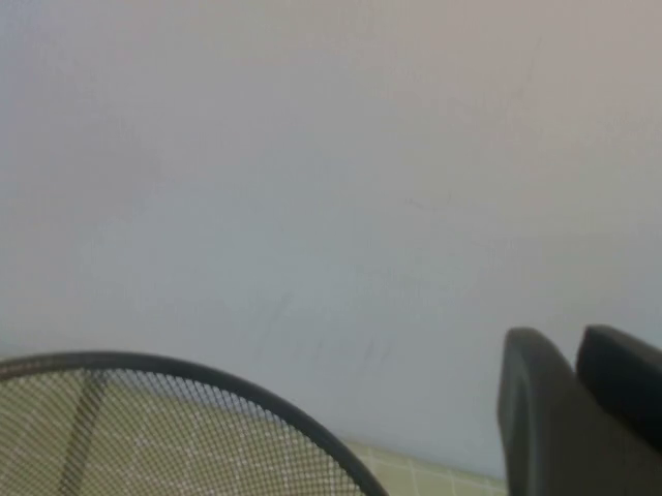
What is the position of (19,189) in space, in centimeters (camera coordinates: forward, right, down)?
(47.8, -23.4, -5.4)

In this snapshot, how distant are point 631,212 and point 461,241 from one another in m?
0.124

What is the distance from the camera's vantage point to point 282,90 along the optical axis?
1.411 feet

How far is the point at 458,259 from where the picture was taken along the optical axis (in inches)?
19.66

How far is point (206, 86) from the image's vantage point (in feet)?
1.409

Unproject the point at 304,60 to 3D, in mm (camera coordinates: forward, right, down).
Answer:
(419, -16, -134)

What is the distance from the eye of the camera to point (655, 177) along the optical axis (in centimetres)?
45.5

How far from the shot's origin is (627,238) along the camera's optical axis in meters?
0.485

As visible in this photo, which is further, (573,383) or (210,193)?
(210,193)

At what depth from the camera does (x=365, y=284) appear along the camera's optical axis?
51.6 cm

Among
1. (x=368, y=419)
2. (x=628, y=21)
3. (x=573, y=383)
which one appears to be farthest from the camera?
(x=368, y=419)

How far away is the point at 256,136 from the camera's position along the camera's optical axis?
44.8 centimetres

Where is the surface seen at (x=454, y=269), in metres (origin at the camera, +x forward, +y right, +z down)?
(0.504, 0.101, 0.006)

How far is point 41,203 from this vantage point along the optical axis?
484mm

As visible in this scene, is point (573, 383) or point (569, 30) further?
point (569, 30)

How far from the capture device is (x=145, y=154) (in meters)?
0.457

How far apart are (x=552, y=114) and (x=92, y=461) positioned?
0.534m

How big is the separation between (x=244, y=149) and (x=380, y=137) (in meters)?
0.098

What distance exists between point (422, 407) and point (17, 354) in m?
0.370

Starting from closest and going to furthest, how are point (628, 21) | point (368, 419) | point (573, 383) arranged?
point (573, 383) < point (628, 21) < point (368, 419)

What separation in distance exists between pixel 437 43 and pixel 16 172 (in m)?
0.316

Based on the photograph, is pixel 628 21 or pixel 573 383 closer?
pixel 573 383

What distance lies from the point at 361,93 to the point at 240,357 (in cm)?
26.2
